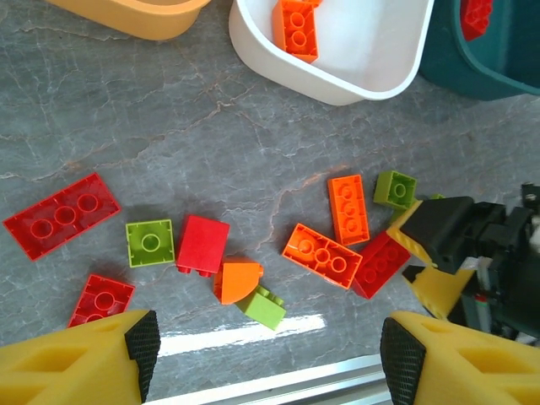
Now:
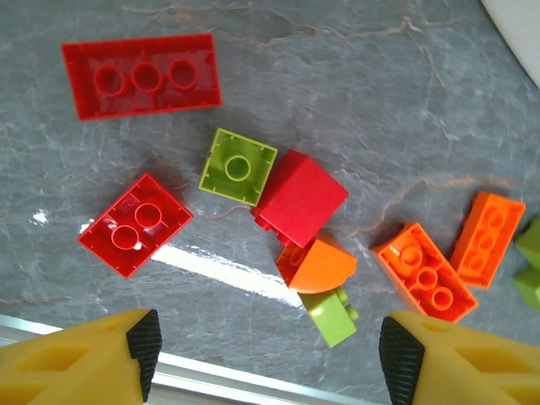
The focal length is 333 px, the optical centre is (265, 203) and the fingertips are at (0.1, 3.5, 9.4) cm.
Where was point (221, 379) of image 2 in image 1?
[220, 402]
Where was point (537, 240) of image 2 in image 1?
[386, 192]
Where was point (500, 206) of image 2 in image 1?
[345, 183]
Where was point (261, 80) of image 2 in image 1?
[144, 180]
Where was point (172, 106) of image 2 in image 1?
[90, 225]
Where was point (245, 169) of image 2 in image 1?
[156, 240]
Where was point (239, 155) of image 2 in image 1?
[148, 234]
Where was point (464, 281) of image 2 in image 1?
[351, 243]
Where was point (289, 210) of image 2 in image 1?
[195, 253]
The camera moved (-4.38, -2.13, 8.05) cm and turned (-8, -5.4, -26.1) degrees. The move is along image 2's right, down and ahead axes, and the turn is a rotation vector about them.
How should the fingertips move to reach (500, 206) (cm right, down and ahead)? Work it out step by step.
Match in image 1: (345, 183)
Lens distortion: small
Corrected for the turn = (345, 183) rotated by (8, 5.4, 26.1) degrees = (390, 182)
Disparity in x = 390 - 500 = -110 px
Pixels from centre = 390 - 265 = 125 px
Depth = (focal length · move right - pixels from centre · move ahead) / disparity = (333 · (-4.38) - 125 · 8.05) / (-110) = (-1458.54 - 1006.25) / (-110) = -2464.79 / (-110) = 22.4 cm
Right of the camera ≈ 16.0 cm
Down from the camera ≈ 0.2 cm
Offset = (right, down, depth) - fingertips = (16.0, 0.2, 22.4) - (0.1, 3.5, 9.4) = (15.9, -3.3, 13.0) cm
If I closed now, would that point be between the fingertips? no
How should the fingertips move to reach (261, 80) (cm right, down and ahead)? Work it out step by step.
Match in image 1: (144, 180)
Lens distortion: small
Corrected for the turn = (144, 180) rotated by (8, 5.4, 26.1) degrees = (207, 91)
Disparity in x = 207 - 261 = -54 px
Pixels from centre = 207 - 265 = -58 px
Depth = (focal length · move right - pixels from centre · move ahead) / disparity = (333 · (-4.38) - (-58) · 8.05) / (-54) = (-1458.54 - (-466.9)) / (-54) = -991.64 / (-54) = 18.4 cm
Right of the camera = (x - centre x) · depth / focal length = (261 - 265) · 18.4 / 333 = -0.2 cm
Down from the camera = (y - centre y) · depth / focal length = (80 - 203) · 18.4 / 333 = -6.8 cm
Offset = (right, down, depth) - fingertips = (-0.2, -6.8, 18.4) - (0.1, 3.5, 9.4) = (-0.3, -10.3, 9.0) cm
If I closed now, would that point be between the fingertips? no
